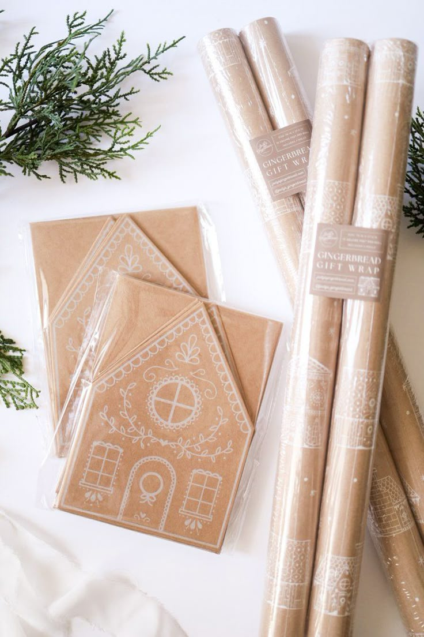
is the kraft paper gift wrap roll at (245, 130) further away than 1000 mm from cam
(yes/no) no
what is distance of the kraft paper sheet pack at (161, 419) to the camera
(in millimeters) 607 mm
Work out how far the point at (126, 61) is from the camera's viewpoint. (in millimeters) 642 mm
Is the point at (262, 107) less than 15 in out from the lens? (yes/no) no
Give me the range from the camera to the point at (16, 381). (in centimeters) 63.0 cm
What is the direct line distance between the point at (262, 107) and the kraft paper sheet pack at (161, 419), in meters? 0.247 m
